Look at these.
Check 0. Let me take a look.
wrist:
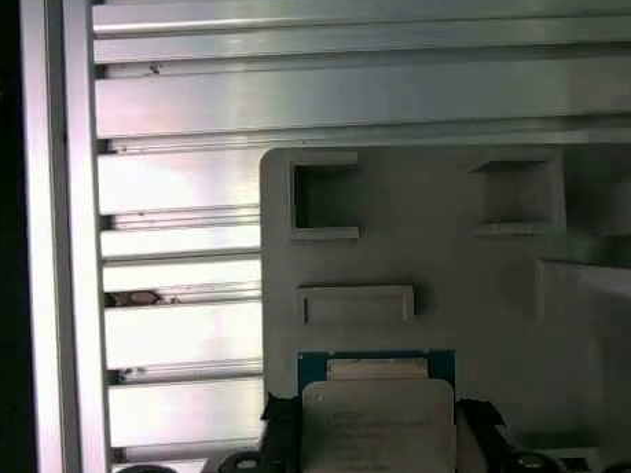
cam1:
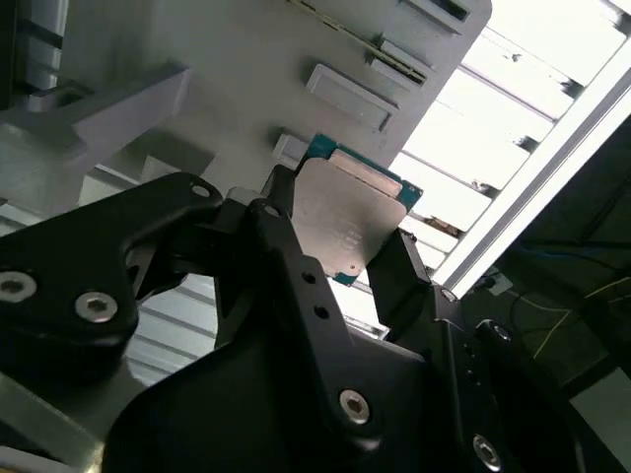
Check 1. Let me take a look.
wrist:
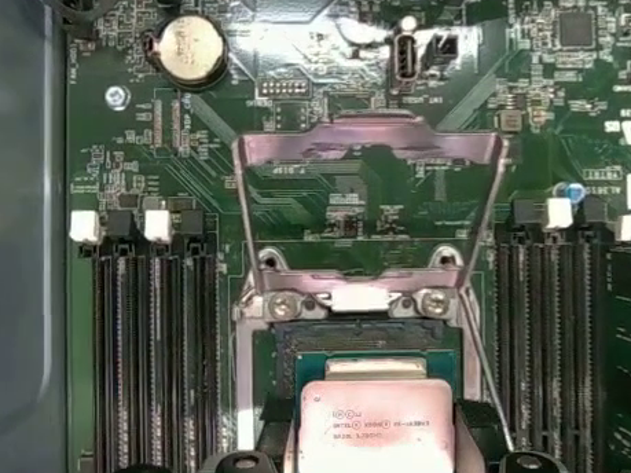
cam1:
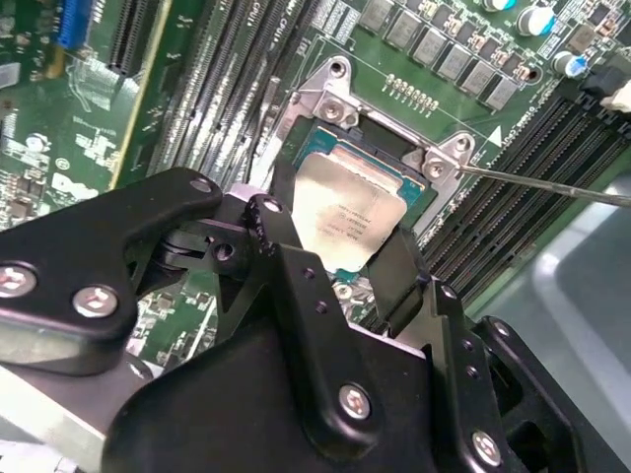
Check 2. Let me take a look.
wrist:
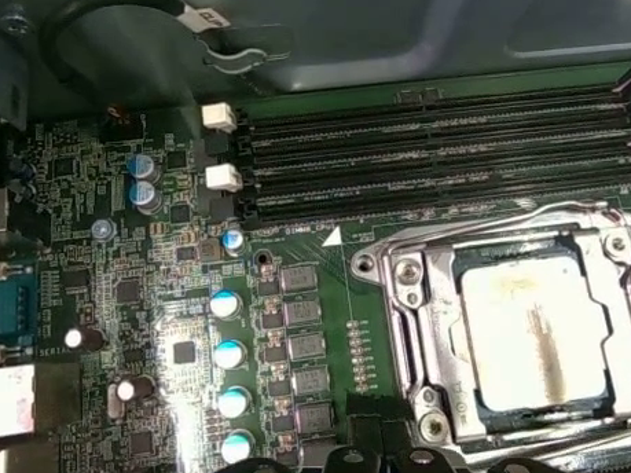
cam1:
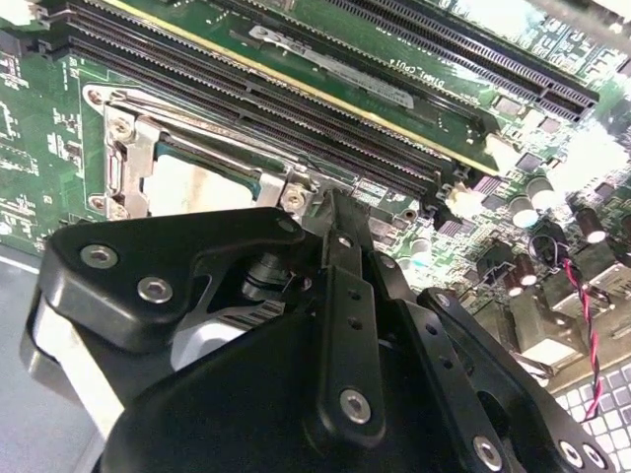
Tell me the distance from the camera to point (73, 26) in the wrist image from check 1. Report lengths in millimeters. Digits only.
163
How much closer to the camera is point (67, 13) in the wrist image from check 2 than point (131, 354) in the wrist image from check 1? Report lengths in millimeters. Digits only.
42
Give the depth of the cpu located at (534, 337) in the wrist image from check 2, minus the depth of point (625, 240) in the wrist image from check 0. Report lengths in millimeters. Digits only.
-112
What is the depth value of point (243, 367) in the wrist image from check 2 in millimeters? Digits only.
171
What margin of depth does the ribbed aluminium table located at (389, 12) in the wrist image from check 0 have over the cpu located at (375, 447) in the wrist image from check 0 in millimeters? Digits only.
131
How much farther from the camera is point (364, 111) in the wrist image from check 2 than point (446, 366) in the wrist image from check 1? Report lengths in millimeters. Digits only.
29
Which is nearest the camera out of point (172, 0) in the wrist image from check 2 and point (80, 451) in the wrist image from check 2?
point (172, 0) in the wrist image from check 2
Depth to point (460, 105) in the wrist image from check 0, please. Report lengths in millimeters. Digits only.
283
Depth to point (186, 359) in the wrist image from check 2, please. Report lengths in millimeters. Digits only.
171
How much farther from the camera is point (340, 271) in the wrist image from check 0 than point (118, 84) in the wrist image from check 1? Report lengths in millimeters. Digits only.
107
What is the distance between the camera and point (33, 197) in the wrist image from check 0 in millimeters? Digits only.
285
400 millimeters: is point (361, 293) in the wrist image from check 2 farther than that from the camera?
no
